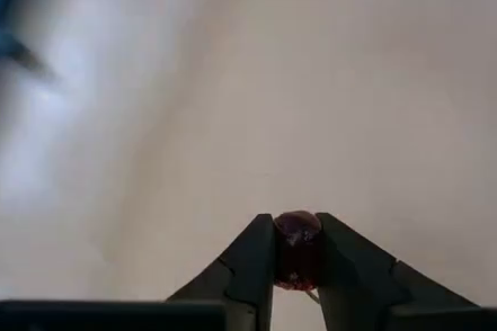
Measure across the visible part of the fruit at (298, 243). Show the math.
Real size: about 2.0 cm
Edge pixels: (298, 211), (298, 289)
Size in pixels = 289 - 211 = 78 px
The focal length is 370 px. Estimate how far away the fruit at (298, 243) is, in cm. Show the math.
Depth = focal length * real size / size in pixels = 370 * 2.0 / 78 = 9.5 cm
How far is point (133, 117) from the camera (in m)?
0.26
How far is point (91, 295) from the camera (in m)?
0.24
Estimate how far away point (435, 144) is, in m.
0.18
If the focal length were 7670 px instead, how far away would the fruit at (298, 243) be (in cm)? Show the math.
Depth = focal length * real size / size in pixels = 7670 * 2.0 / 78 = 196.7 cm
